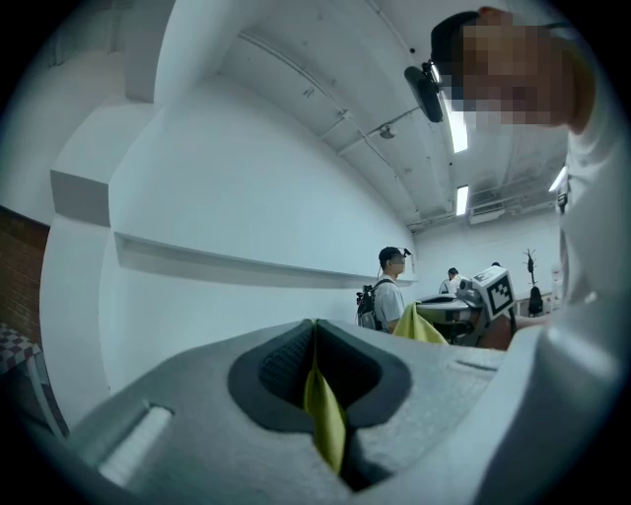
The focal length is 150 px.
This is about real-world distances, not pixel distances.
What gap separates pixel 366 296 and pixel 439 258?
384.5 cm

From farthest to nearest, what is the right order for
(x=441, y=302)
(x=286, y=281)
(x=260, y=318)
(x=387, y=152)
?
(x=387, y=152)
(x=286, y=281)
(x=260, y=318)
(x=441, y=302)

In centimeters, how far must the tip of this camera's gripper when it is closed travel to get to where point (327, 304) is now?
139.1

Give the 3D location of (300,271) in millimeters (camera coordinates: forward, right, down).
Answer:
(1259, -140, 174)

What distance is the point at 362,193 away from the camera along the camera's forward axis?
2.106 metres

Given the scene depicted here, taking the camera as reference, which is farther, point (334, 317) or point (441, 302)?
point (334, 317)

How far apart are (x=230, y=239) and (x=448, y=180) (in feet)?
12.336

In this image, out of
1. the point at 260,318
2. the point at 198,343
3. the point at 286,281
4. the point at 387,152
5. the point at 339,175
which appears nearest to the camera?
the point at 198,343

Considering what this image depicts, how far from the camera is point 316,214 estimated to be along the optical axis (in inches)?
51.62

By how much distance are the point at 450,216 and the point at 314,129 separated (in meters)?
4.023

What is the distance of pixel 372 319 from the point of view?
44.43 inches

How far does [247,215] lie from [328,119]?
1.514 metres

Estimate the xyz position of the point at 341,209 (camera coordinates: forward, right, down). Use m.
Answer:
(1.613, 0.278, -0.467)

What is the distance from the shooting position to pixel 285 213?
1070mm

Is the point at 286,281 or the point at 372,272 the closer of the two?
the point at 286,281

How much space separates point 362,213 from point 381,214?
0.744 m

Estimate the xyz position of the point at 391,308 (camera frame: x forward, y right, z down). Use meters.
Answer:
(1.013, 0.566, 0.428)

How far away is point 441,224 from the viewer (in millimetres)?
3600

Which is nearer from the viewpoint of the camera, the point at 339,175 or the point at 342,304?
the point at 342,304

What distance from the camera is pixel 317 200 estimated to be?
135.9 cm

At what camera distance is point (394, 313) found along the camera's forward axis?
0.991 metres

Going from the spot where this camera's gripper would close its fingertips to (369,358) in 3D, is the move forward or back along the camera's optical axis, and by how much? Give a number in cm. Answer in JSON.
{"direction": "back", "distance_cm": 5.0}

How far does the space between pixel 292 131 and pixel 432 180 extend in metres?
2.803

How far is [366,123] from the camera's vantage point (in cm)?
149.8

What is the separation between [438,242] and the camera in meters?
3.622

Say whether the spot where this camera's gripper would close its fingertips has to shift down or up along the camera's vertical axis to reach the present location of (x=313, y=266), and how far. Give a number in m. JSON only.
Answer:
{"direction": "down", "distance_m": 0.068}

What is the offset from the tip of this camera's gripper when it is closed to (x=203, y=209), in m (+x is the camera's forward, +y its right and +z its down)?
(0.570, -0.620, -0.280)
